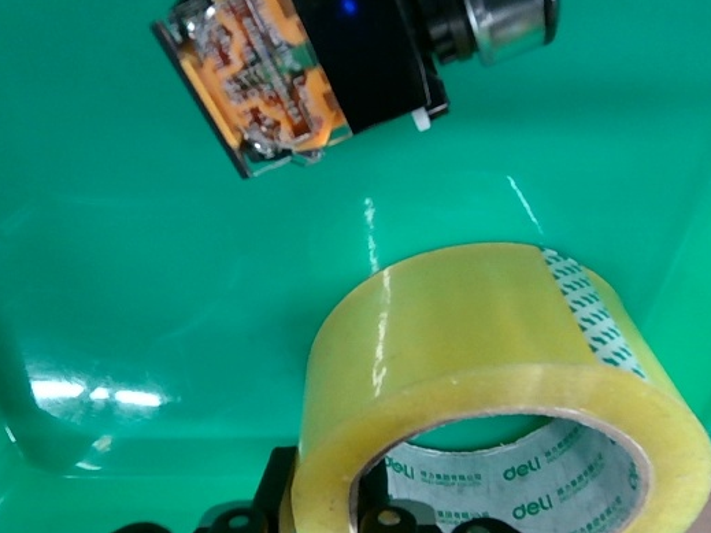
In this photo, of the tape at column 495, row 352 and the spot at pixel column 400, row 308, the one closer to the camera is the tape at column 495, row 352.
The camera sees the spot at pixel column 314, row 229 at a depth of 0.143 metres.
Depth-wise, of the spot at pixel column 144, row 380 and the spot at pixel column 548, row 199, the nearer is the spot at pixel column 548, row 199.
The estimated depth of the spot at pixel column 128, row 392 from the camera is 0.178 metres.
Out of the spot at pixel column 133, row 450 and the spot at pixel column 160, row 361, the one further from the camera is the spot at pixel column 133, row 450.
